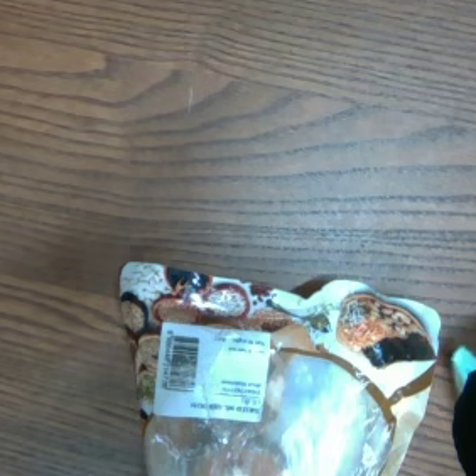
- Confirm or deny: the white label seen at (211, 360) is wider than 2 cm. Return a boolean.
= true
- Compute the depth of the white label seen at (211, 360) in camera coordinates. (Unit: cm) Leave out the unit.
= 24.0
